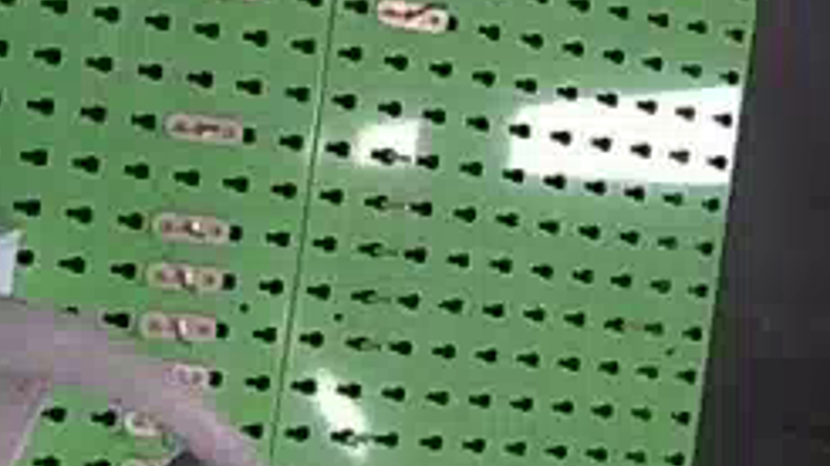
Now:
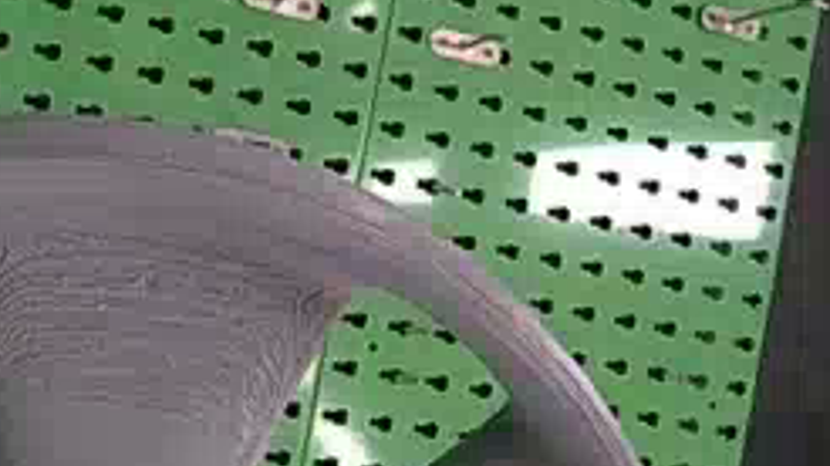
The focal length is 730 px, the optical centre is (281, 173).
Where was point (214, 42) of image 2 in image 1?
[161, 28]
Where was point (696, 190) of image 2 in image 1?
[647, 144]
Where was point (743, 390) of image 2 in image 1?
[700, 336]
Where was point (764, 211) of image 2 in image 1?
[714, 160]
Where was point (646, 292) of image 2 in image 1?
[602, 246]
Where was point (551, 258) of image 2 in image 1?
[508, 218]
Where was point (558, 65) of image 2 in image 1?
[505, 29]
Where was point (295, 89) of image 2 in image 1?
[244, 69]
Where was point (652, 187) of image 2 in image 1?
[604, 144]
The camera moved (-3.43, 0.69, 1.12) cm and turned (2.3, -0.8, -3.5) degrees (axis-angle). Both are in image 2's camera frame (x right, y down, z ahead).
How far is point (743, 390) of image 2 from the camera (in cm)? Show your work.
In image 1: (700, 336)
Lens distortion: small
Corrected for the turn = (700, 336) rotated by (-2.3, 0.8, 3.5) degrees = (706, 395)
Parallax in x = 706 - 743 = -37 px
Pixels from centre = 706 - 281 = 425 px
Depth = (focal length * move right - pixels from centre * move ahead) / parallax = (730 * (-3.43) - 425 * 1.12) / (-37) = (-2503.9 - 476) / (-37) = -2979.9 / (-37) = 80.5 cm
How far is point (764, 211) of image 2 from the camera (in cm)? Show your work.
In image 1: (714, 160)
Lens distortion: small
Corrected for the turn = (714, 160) rotated by (-2.3, 0.8, 3.5) degrees = (727, 216)
Parallax in x = 727 - 764 = -37 px
Pixels from centre = 727 - 281 = 446 px
Depth = (focal length * move right - pixels from centre * move ahead) / parallax = (730 * (-3.43) - 446 * 1.12) / (-37) = (-2503.9 - 499.52) / (-37) = -3003.42 / (-37) = 81.2 cm
